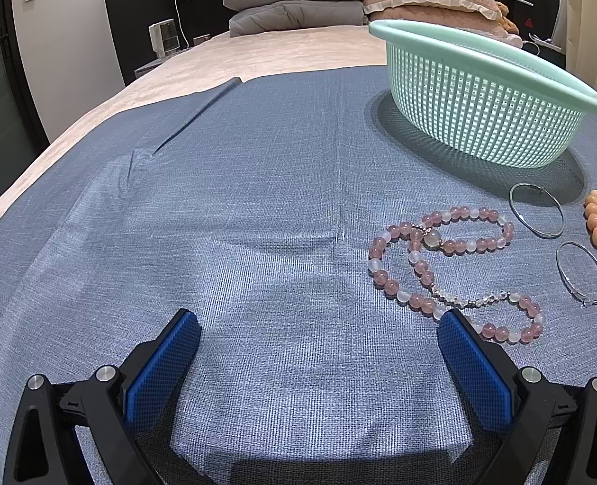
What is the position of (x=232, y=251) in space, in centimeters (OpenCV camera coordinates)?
(-3.2, 0.5, 14.0)

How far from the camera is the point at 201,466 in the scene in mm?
74

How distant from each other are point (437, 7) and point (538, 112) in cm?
130.3

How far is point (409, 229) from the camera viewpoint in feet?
0.449

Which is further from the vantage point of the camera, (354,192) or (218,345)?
(354,192)

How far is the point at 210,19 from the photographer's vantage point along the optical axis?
4.133ft

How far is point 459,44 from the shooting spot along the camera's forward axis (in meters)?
0.224

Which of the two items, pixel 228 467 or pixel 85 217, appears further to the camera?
pixel 85 217

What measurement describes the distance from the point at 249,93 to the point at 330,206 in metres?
0.237

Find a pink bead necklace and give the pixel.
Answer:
(421, 268)

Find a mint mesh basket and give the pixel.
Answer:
[474, 97]

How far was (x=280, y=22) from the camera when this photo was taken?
96.9 centimetres

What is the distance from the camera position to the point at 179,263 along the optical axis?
0.138 meters

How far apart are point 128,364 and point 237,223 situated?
95 millimetres

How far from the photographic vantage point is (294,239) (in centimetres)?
14.0

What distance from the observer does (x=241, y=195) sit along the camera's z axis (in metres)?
0.170

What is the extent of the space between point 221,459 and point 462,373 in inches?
3.33

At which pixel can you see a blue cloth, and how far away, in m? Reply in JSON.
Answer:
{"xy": [247, 216], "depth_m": 0.156}

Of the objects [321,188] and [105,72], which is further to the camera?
[105,72]

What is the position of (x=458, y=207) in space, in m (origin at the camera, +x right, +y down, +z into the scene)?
(0.088, -0.019, 0.144)
